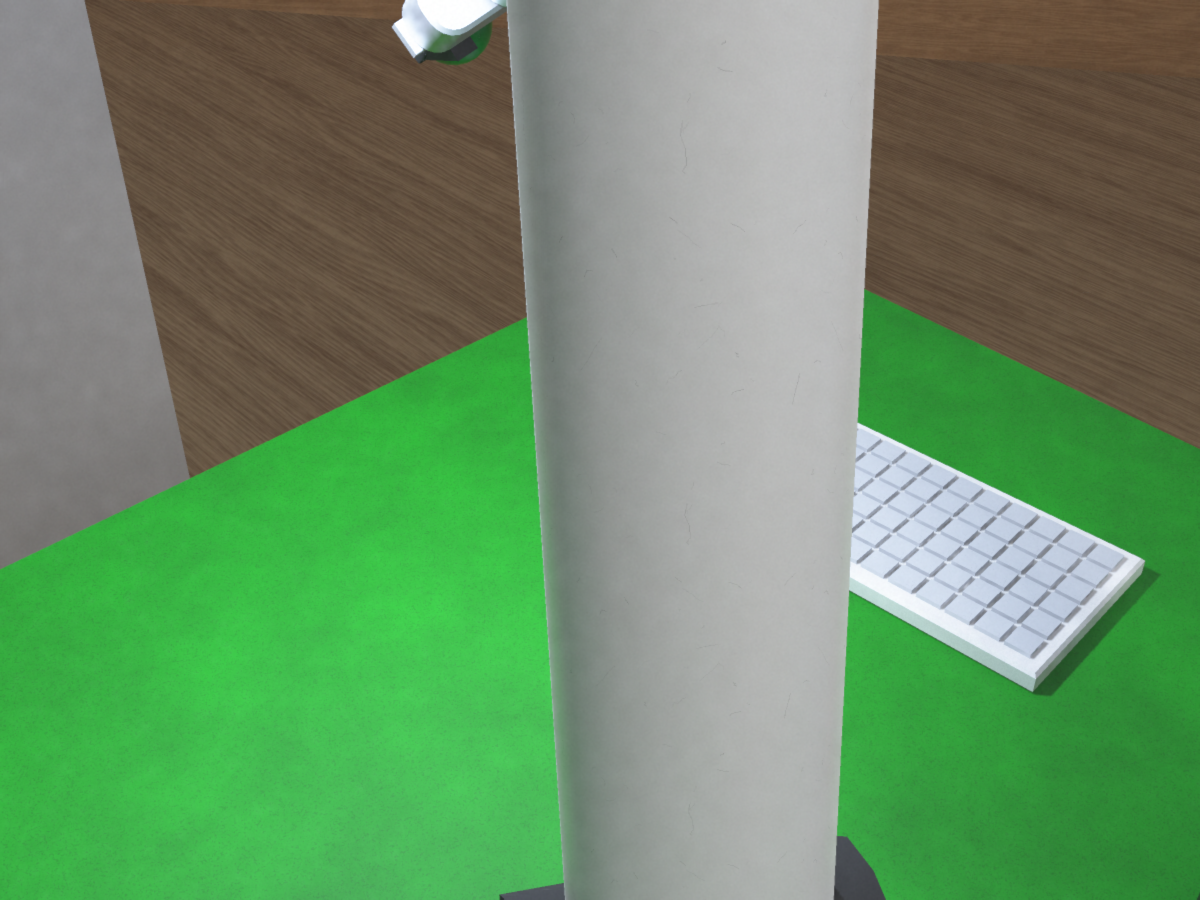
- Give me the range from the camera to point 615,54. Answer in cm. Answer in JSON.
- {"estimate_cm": 27.1}
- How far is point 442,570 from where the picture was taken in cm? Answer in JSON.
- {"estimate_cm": 86.6}
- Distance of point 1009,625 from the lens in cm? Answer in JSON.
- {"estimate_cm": 80.4}
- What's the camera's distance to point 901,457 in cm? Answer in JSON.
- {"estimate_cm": 93.1}
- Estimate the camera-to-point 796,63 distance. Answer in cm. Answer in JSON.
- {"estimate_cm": 27.3}
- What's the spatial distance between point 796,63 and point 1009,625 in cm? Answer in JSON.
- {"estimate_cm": 59.0}
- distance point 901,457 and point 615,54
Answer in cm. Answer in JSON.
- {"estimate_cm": 69.2}
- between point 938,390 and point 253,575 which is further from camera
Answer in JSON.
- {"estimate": "point 938,390"}
